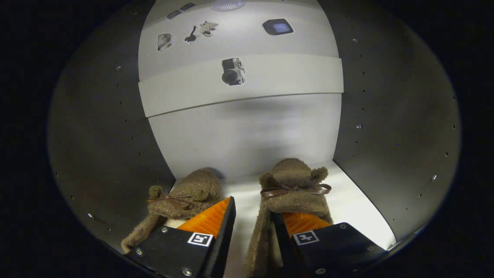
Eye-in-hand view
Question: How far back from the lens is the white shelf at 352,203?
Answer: Somewhere near 151mm.

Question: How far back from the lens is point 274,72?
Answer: Somewhere near 176mm.

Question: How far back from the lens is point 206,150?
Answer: Somewhere near 229mm.

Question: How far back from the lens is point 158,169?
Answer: Somewhere near 213mm.

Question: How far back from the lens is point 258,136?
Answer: Somewhere near 221mm.

